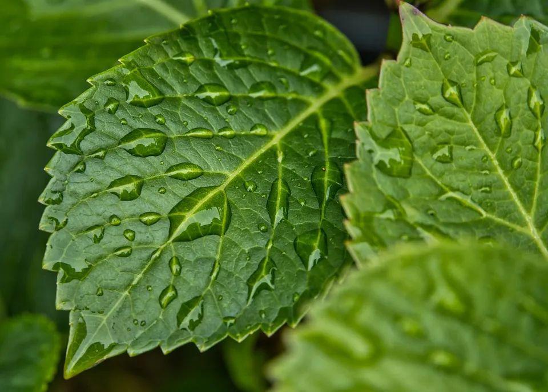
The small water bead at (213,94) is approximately 0.6 centimetres in width.
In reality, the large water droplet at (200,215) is 1.2 centimetres wide.
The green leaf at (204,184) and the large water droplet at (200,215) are 0.9 centimetres apart.
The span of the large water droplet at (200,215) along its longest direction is 1.8 centimetres.
